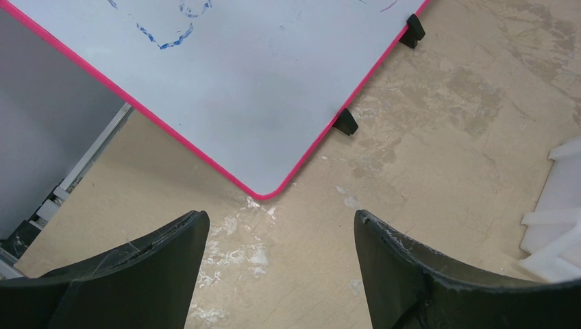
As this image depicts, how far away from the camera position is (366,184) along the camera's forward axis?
1.132 ft

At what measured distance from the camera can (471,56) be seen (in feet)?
1.263

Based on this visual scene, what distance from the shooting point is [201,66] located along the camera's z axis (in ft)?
0.806

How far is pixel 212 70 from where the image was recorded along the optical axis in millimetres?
252

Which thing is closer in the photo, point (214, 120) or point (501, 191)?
point (214, 120)

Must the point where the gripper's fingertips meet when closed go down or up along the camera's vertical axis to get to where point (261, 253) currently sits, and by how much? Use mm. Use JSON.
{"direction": "down", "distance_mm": 71}

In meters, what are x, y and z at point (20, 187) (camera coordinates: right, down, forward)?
(-0.323, 0.024, 0.344)

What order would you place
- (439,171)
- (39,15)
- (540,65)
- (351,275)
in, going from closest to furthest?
1. (39,15)
2. (351,275)
3. (439,171)
4. (540,65)

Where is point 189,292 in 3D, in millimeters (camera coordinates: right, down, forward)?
(-44, 52, 122)

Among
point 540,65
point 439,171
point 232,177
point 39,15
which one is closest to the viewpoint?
point 39,15

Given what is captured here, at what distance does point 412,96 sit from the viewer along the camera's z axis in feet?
1.217

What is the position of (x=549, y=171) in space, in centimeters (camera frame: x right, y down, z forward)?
(30.5, 0.5, 34.8)

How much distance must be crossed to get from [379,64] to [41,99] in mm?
381

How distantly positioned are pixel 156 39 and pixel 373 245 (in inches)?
8.51

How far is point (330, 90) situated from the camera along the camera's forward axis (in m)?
0.323

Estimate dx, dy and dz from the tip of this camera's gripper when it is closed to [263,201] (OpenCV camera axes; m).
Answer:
(-0.029, 0.015, 0.193)

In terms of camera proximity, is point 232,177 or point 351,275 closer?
point 232,177

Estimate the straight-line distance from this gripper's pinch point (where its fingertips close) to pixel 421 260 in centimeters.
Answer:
7.9

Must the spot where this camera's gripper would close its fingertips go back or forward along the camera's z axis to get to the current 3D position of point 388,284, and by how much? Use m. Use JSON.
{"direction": "back", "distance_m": 0.052}

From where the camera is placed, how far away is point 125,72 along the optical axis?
21.7 cm

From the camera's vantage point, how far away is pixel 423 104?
0.369 m

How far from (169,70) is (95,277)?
0.668 feet

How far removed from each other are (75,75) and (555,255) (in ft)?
1.765

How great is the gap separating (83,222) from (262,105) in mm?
251

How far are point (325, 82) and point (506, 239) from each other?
0.884 ft

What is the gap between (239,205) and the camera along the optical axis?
340mm
